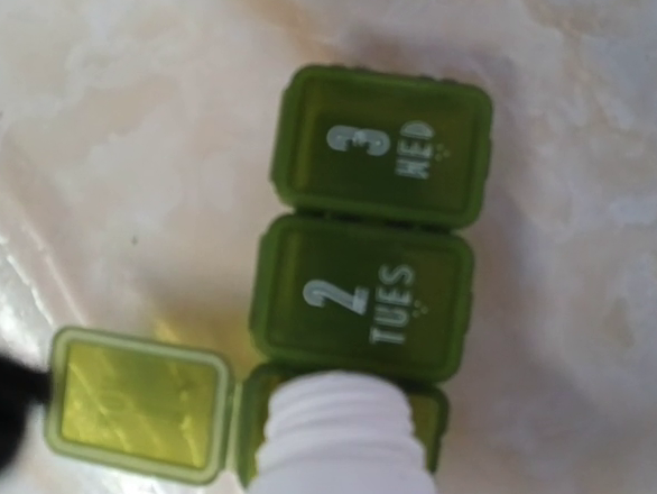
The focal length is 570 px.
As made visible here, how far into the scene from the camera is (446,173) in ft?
0.347

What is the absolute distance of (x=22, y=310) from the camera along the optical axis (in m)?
0.136

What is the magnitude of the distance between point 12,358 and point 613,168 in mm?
156

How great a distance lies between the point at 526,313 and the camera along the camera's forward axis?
129 mm

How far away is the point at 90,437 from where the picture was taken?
0.372ft

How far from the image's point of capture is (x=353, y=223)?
0.108 m

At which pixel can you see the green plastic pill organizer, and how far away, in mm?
(368, 295), 106 mm

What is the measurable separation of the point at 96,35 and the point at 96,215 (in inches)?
1.83

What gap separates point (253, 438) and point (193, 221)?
0.173ft

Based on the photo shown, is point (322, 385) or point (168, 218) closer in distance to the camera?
point (322, 385)

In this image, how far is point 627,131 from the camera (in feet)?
0.419

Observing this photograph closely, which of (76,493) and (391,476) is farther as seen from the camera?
(76,493)

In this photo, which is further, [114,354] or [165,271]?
[165,271]

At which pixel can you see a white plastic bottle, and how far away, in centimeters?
[340, 436], 8.6 centimeters

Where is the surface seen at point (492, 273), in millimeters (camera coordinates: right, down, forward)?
(38, 6, 129)

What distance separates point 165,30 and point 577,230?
11.2 cm

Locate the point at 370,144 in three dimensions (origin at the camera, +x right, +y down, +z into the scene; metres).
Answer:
(0.008, -0.019, 0.107)

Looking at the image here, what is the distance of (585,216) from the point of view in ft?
0.421

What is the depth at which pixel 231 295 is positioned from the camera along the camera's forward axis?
13.3cm
